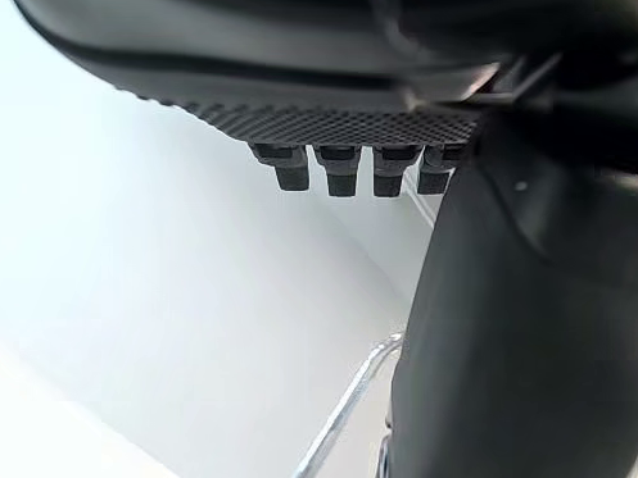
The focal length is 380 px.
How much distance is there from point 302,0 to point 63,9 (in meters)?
0.026

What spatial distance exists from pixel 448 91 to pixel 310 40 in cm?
1.9

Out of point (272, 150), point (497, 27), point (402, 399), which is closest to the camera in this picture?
point (497, 27)

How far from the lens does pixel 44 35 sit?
0.052 m

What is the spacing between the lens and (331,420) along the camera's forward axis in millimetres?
471

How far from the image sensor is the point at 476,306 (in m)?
0.052

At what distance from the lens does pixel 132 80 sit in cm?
5.5

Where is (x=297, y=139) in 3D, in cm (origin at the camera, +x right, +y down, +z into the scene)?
(-0.5, -2.4, 9.2)

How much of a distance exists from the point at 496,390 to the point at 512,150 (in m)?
0.033

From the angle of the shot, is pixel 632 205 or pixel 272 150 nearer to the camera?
pixel 632 205

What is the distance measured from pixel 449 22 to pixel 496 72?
1.0 cm

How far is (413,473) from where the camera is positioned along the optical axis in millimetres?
67

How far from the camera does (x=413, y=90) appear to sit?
0.164 ft

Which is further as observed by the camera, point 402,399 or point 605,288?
point 402,399

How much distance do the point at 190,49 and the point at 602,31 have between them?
0.046m

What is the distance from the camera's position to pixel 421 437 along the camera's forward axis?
0.209 ft

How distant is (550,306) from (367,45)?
0.126ft

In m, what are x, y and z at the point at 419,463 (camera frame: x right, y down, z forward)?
(0.017, 0.039, 0.065)

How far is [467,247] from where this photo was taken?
0.054 m

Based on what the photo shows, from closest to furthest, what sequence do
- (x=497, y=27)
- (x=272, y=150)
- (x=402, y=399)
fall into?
(x=497, y=27), (x=402, y=399), (x=272, y=150)

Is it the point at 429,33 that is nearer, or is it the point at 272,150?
the point at 429,33

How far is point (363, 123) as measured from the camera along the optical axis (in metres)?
0.078

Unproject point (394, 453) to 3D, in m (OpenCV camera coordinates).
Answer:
(0.015, 0.042, 0.074)
